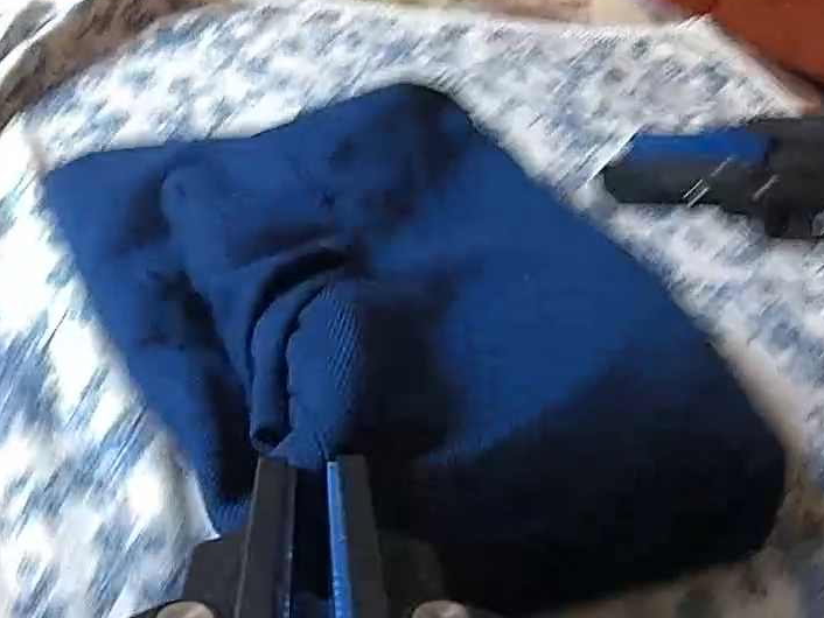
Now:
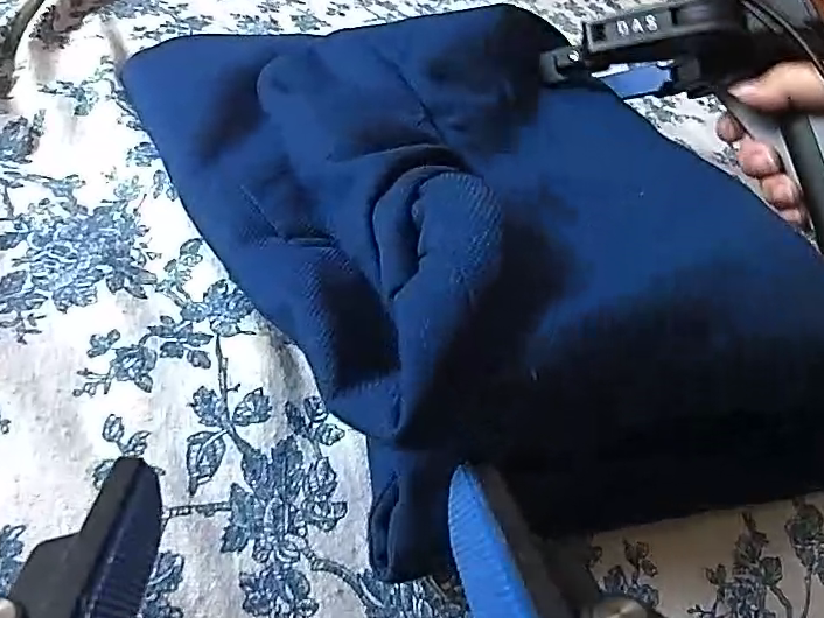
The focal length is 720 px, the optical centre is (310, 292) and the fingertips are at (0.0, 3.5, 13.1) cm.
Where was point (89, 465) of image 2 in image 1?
[6, 606]
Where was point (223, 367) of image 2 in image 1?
[124, 501]
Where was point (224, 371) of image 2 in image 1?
[125, 504]
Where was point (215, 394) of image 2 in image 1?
[116, 528]
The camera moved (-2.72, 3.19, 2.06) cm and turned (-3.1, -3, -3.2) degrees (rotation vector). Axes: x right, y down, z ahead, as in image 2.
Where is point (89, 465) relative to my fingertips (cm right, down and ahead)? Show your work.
Same point in image 1: (6, 606)
Lens distortion: too large to triangulate
Depth ≈ 17.0 cm
Right of the camera ≈ -5.5 cm
Down from the camera ≈ 4.3 cm
Offset = (right, down, depth) - fingertips = (-5.5, 4.3, 17.0) - (0.0, 3.5, 13.1) = (-5.5, 0.8, 3.9) cm
If I closed now, would that point be between the fingertips? no
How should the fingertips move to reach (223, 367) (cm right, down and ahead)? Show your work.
Same point in image 1: (124, 501)
Lens distortion: too large to triangulate
Depth ≈ 20.7 cm
Right of the camera = (x - centre x) · depth / focal length = (223 - 310) · 20.7 / 720 = -2.5 cm
Down from the camera = (y - centre y) · depth / focal length = (367 - 292) · 20.7 / 720 = 2.2 cm
Offset = (right, down, depth) - fingertips = (-2.5, 2.2, 20.7) - (0.0, 3.5, 13.1) = (-2.5, -1.3, 7.6) cm
If I closed now, would that point be between the fingertips? no
